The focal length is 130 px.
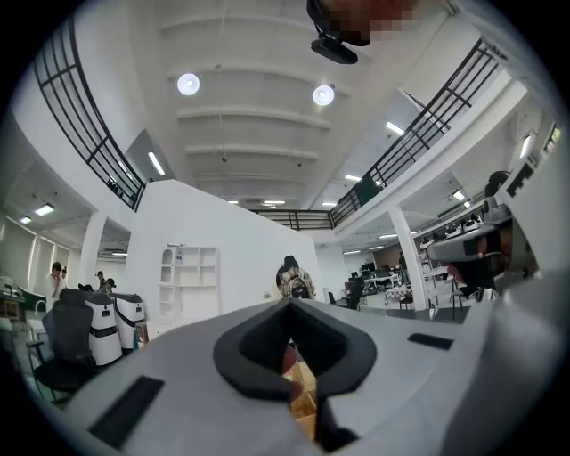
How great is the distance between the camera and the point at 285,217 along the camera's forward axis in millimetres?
4638

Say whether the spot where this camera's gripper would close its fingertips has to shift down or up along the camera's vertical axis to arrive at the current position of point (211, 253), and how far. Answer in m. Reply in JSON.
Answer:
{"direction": "down", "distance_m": 0.370}

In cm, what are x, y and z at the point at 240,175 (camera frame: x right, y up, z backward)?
(-211.4, 244.2, -569.7)

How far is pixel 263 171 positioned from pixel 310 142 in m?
2.407

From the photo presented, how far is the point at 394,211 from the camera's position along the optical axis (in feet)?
8.322

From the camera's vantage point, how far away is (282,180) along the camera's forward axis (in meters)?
6.403

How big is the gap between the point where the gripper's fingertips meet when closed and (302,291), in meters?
1.642

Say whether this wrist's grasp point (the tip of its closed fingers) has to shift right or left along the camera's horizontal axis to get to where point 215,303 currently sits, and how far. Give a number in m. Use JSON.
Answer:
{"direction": "left", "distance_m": 1.107}

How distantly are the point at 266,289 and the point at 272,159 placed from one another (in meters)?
5.063

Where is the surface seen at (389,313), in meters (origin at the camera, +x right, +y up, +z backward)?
(2.419, -1.989, -2.381)

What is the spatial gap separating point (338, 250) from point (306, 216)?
2473 millimetres

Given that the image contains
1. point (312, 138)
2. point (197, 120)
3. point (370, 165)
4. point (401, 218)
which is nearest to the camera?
point (401, 218)

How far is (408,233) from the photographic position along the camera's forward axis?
227.0 centimetres

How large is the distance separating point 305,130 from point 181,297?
19.440ft

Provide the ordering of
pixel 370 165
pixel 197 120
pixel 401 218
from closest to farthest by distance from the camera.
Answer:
pixel 401 218, pixel 197 120, pixel 370 165

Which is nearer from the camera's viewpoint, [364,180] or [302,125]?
[364,180]

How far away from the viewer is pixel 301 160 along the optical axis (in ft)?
17.981

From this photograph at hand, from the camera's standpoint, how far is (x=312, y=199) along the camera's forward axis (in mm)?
6440

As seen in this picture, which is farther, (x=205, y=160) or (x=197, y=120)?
(x=205, y=160)

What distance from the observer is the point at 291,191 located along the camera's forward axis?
7.342 meters

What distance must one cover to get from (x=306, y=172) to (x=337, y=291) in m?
5.593

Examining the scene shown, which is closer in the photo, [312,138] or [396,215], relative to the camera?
[396,215]

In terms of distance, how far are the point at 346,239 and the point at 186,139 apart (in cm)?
715.0

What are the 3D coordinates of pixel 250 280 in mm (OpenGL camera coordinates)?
(-608, -879, -2161)

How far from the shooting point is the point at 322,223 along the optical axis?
191.62 inches

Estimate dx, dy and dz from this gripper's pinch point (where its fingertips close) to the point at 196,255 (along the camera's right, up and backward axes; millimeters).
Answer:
(-1517, -394, -1875)

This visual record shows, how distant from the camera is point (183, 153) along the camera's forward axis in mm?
4058
